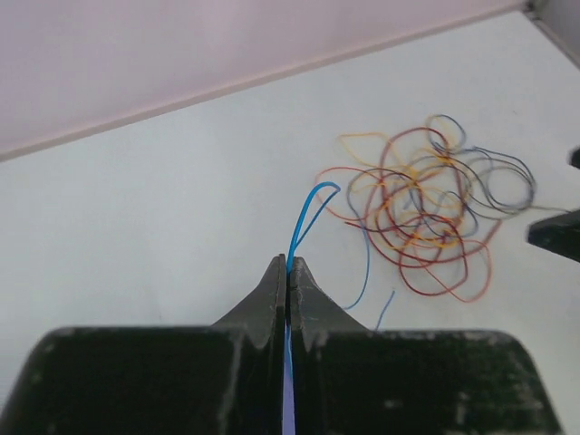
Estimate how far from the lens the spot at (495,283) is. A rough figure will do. Maybe 51cm.
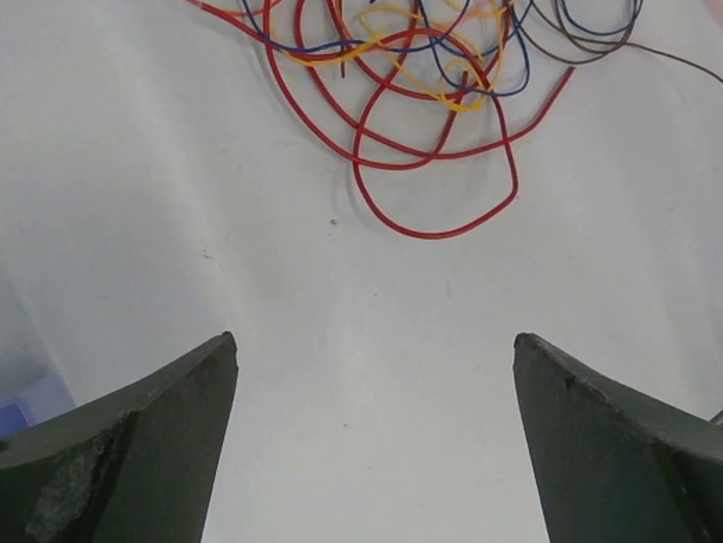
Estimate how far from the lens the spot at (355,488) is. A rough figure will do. Maybe 30cm.
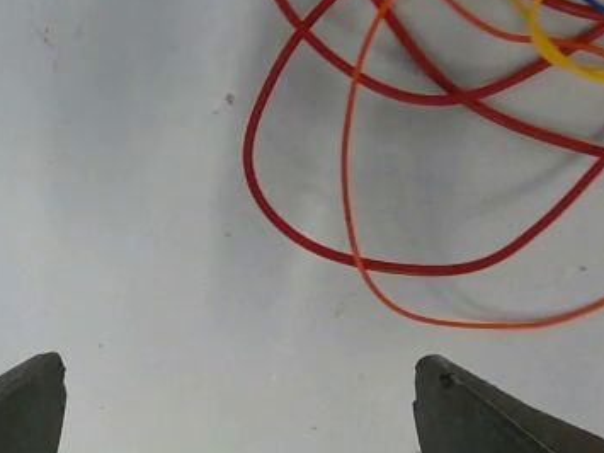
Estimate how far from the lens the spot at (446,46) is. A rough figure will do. Maybe 21cm.
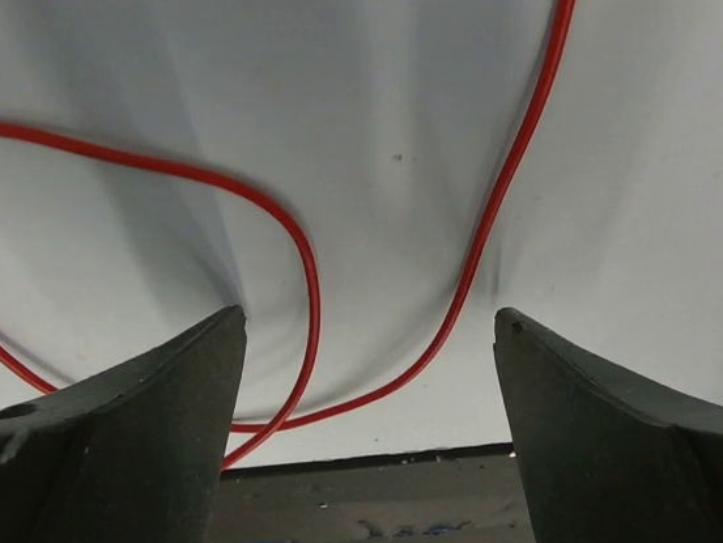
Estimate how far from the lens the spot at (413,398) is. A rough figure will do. Maybe 19cm.
